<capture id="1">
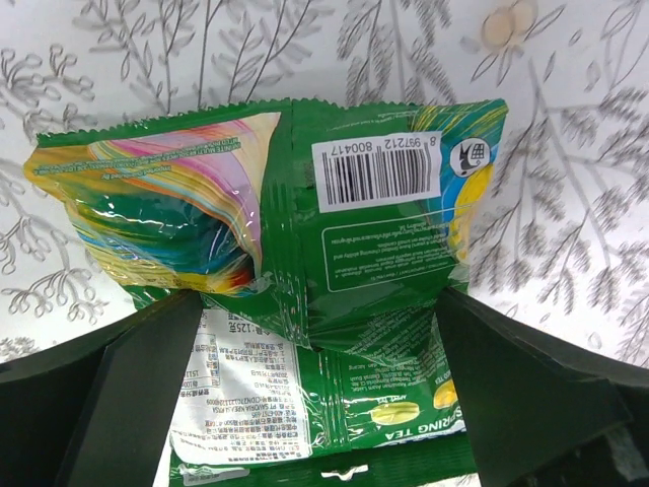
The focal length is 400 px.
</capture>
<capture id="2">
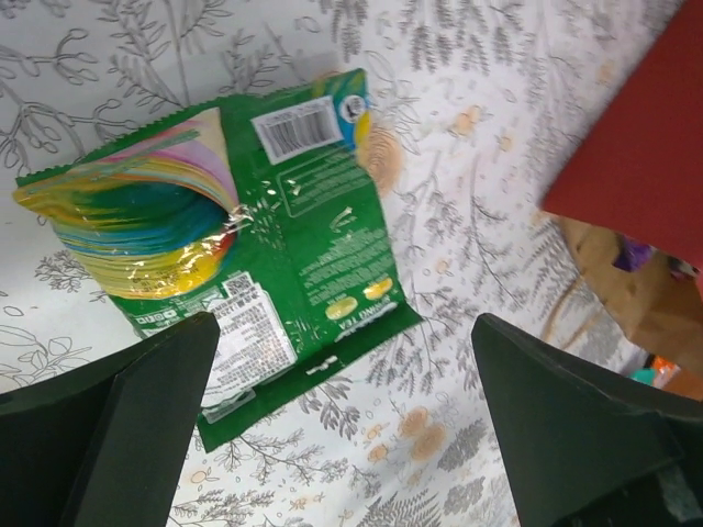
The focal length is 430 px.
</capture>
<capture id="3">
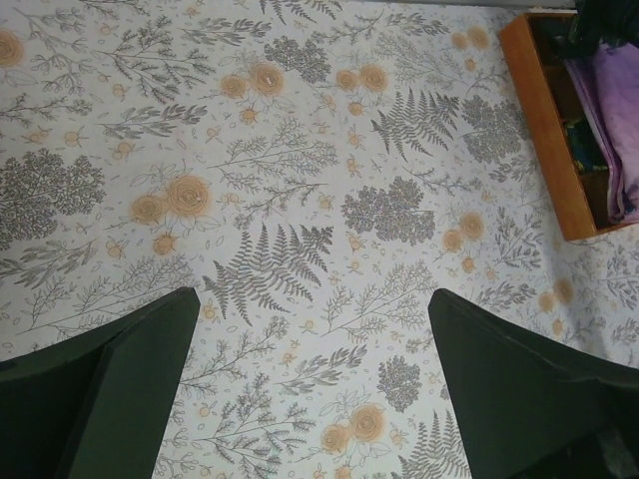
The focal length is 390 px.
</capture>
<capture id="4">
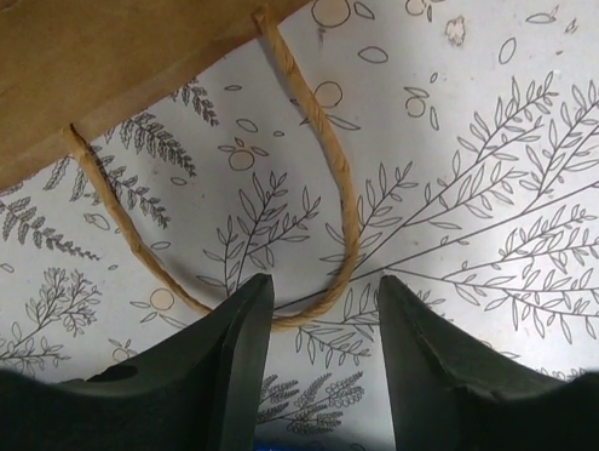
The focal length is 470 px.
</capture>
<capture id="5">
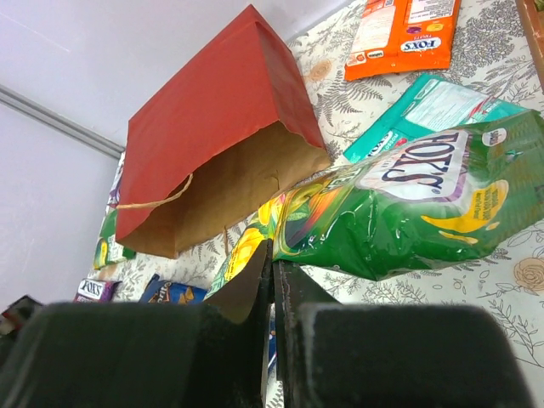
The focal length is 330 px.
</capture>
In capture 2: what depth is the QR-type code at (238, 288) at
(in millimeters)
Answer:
Roughly 185 millimeters.
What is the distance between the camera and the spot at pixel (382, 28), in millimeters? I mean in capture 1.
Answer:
Roughly 117 millimeters.
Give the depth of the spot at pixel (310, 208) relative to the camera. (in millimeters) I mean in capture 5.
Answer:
Roughly 125 millimeters.
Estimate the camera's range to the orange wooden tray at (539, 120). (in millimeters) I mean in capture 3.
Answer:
Roughly 574 millimeters.
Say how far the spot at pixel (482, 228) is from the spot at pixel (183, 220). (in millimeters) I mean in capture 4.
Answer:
Roughly 96 millimeters.
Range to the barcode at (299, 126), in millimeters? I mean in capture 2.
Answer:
Roughly 176 millimeters.
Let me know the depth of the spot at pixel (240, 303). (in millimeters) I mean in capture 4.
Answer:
Roughly 118 millimeters.
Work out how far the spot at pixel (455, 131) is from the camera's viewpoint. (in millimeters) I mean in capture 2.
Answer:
Roughly 249 millimeters.
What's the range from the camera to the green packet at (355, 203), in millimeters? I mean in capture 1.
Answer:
Roughly 114 millimeters.
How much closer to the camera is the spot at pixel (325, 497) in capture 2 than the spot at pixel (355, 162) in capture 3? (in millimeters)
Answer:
151 millimeters.
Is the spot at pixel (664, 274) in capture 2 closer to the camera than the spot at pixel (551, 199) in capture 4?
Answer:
No.
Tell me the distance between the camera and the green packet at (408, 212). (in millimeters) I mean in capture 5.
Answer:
Roughly 102 millimeters.
